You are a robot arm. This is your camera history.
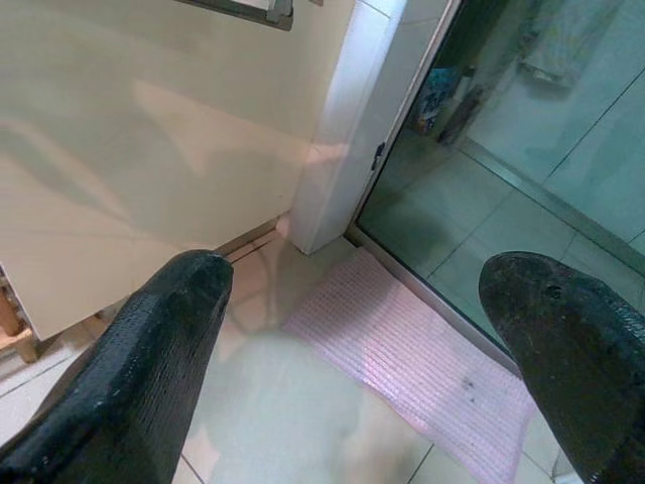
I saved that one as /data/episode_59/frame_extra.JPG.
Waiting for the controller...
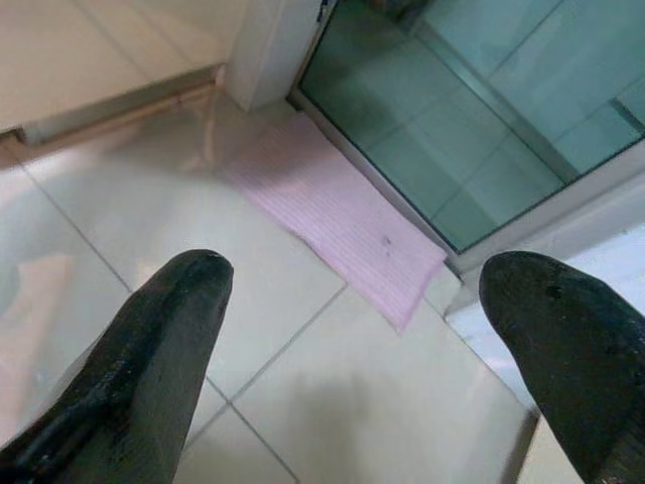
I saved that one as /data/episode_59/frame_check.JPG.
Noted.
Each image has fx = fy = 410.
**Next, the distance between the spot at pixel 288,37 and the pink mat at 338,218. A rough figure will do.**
419 mm

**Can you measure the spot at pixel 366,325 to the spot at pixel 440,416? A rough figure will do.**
251 mm

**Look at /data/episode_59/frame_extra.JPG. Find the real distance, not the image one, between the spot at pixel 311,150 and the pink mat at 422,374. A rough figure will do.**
541 mm

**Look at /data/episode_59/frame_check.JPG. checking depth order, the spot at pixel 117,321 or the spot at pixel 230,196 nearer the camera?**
The spot at pixel 117,321

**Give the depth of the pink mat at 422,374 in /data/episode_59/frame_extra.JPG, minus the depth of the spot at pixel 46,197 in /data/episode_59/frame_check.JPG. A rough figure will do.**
149 mm

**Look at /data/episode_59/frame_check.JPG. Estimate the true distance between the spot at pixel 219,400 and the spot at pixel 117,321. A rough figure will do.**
736 mm

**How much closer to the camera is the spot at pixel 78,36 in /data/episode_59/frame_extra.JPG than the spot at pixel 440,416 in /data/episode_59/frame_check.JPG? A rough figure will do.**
501 mm

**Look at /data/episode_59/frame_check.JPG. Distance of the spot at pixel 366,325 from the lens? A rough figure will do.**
897 mm

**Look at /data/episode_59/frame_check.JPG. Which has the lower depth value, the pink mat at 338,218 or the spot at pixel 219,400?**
The spot at pixel 219,400

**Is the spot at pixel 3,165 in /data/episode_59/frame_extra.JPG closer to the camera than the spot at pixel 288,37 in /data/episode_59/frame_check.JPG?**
Yep

